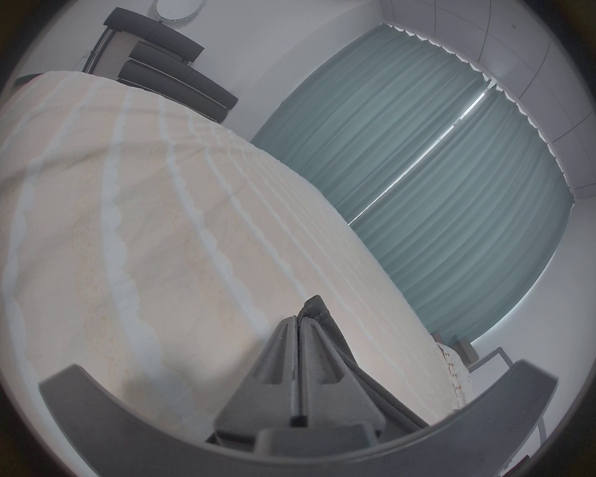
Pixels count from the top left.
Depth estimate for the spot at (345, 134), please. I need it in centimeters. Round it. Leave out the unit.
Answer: 135
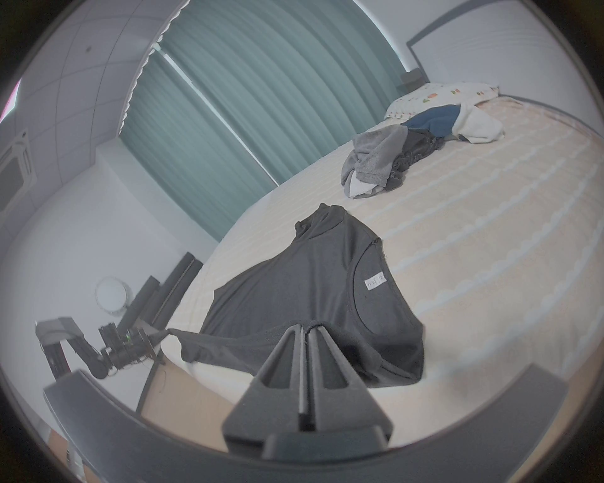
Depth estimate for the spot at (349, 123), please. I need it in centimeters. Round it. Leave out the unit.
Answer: 127
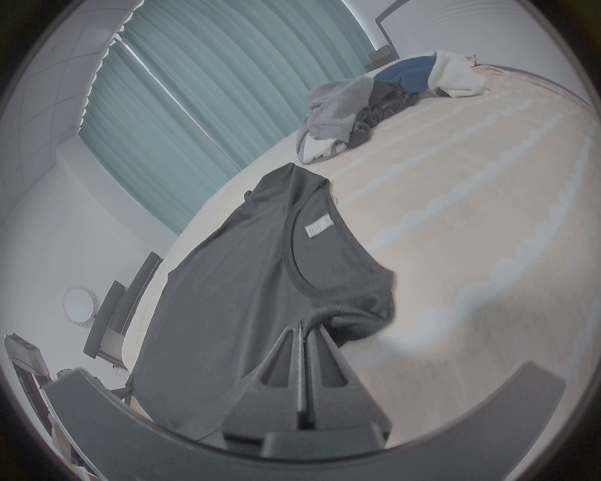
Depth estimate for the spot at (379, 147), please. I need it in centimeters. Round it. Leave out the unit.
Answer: 22
